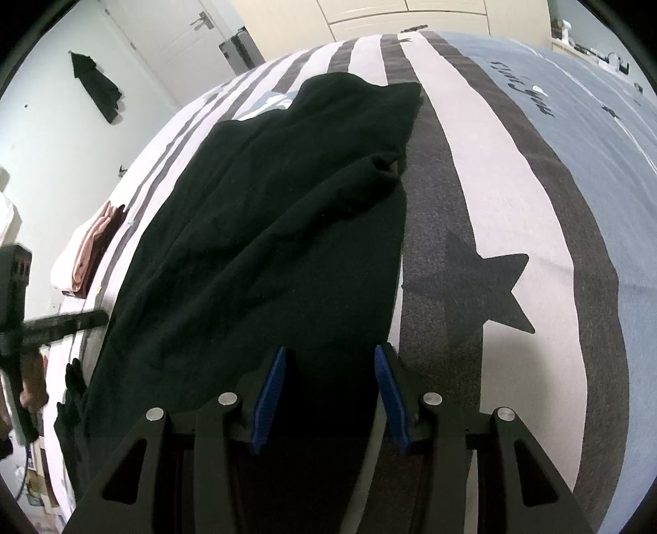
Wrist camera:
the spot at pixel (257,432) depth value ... 6.4 centimeters
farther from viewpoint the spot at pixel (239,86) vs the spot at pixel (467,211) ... the spot at pixel (239,86)
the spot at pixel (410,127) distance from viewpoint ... 18.4 centimeters
